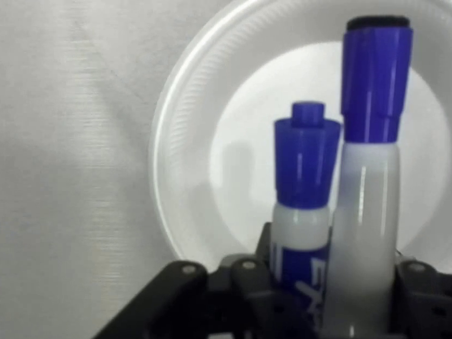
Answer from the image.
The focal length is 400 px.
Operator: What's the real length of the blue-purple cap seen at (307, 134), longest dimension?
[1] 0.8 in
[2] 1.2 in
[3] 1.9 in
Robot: 2
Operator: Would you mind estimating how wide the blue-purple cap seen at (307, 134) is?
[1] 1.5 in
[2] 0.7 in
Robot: 2
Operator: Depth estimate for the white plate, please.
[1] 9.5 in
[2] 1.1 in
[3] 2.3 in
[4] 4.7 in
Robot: 1
